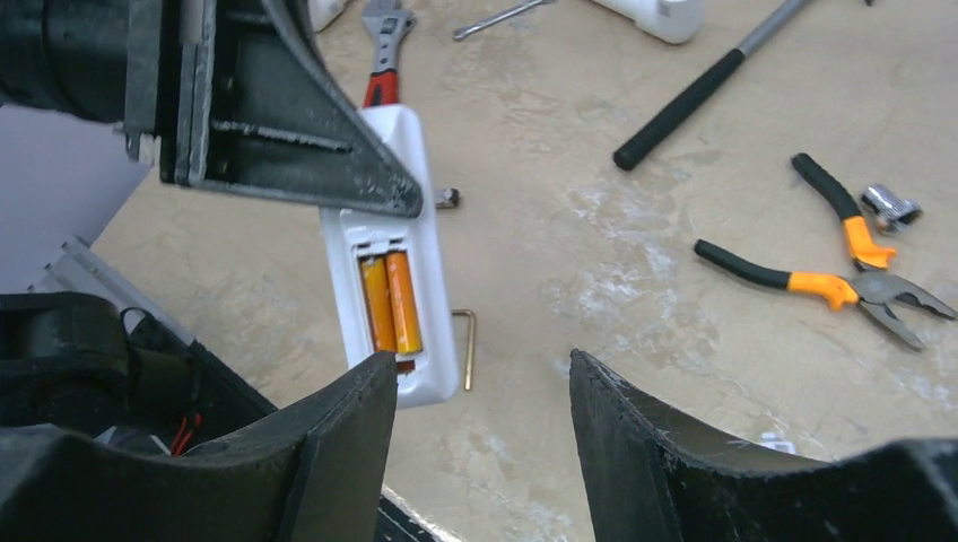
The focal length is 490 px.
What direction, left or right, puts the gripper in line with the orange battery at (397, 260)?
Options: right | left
left
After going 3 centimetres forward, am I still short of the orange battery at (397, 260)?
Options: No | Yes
Yes
